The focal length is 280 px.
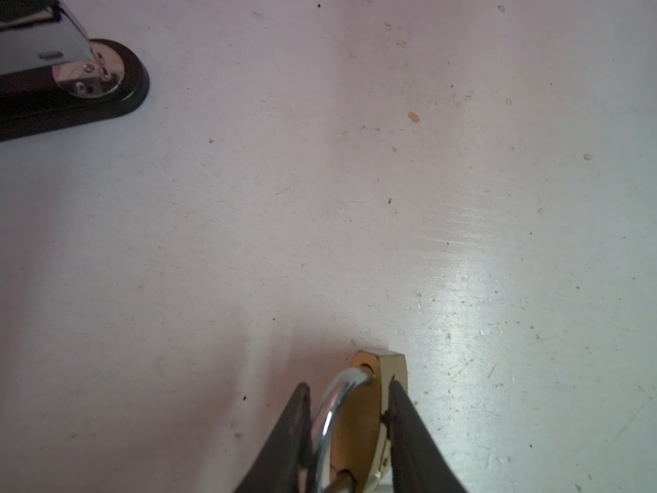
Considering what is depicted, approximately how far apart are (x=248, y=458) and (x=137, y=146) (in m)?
0.15

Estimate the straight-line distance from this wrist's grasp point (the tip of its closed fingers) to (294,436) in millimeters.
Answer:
28

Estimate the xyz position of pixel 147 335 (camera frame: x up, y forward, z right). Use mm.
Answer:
(-37, 130, -80)

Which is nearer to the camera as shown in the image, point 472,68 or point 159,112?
point 159,112

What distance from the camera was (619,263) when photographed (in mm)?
173

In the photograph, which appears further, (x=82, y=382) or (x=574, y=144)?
(x=574, y=144)

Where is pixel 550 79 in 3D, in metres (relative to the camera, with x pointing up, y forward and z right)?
(0.119, 0.195, 0.169)

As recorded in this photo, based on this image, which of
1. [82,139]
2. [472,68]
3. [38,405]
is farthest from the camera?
[472,68]

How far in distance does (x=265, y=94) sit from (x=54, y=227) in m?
0.12

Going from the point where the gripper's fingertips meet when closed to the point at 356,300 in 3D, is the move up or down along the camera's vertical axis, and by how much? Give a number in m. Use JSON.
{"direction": "up", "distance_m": 0.023}

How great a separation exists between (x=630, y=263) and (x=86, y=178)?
32.8 cm

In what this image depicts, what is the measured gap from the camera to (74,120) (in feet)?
0.46

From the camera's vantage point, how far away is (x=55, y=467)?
117mm

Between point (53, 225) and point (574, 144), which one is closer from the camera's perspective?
point (53, 225)

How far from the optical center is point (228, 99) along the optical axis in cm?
15.5

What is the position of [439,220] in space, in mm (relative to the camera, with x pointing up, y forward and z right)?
(14, 160, 67)

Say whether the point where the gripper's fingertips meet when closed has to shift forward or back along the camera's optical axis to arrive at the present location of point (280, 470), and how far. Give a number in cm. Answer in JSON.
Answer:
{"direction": "back", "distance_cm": 3.2}

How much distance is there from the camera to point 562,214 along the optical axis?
174 mm

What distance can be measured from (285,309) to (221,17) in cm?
16.1

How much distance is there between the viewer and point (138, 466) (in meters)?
0.12

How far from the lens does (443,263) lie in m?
0.15

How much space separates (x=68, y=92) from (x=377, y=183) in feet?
0.50

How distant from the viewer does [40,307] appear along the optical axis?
127 mm

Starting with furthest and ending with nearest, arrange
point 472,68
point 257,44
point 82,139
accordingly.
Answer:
point 472,68 → point 257,44 → point 82,139

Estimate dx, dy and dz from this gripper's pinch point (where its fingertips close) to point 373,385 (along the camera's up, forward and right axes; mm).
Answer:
(-3, 17, 12)

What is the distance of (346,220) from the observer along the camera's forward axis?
0.15 meters

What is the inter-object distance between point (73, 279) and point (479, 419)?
20.5 cm
